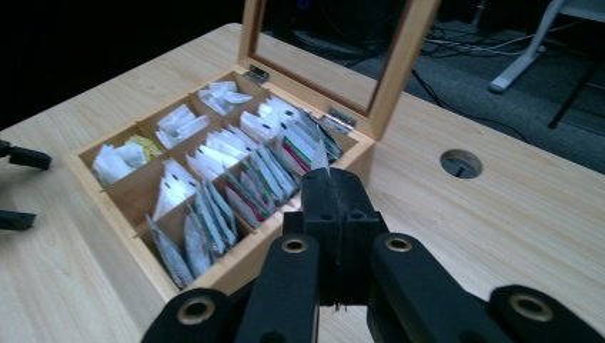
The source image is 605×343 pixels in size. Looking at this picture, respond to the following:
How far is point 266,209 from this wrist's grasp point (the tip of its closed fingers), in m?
0.16

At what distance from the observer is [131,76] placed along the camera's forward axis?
55.2 centimetres

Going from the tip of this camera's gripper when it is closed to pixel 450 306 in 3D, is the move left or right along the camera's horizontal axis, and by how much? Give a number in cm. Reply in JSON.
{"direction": "right", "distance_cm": 1.7}

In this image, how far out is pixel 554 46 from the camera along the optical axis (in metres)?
1.75

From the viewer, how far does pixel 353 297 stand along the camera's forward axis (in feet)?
0.28

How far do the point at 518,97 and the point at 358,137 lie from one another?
156.7cm

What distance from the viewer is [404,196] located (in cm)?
35.4

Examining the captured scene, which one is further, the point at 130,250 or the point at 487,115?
the point at 487,115

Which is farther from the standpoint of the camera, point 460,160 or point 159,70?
point 159,70

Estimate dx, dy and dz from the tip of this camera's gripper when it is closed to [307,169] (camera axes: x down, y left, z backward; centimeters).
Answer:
(-0.8, 0.4, -17.8)

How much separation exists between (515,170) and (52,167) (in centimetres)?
59.6

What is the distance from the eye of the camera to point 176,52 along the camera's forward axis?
60.1 centimetres

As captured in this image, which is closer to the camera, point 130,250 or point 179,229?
point 130,250

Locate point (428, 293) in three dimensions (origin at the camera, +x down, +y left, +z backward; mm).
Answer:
(23, -23, -57)

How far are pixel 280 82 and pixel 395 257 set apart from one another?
33.6 centimetres

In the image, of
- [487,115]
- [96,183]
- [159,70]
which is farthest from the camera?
[487,115]

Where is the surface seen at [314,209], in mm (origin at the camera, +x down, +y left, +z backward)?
(11, -4, -88)

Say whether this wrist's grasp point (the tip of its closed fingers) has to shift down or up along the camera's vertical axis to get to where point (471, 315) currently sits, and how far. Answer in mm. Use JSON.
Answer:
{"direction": "down", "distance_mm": 18}

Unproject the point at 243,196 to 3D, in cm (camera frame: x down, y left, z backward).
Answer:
(2.2, 5.2, -27.3)

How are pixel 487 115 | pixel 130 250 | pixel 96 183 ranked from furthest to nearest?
pixel 487 115 → pixel 96 183 → pixel 130 250

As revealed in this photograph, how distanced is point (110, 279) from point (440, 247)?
33.2cm

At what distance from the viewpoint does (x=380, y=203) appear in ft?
1.15

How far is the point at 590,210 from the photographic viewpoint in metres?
0.33

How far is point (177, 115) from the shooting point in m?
0.37

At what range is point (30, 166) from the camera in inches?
15.70

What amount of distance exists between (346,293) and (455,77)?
1806 millimetres

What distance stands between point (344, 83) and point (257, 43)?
12.7 centimetres
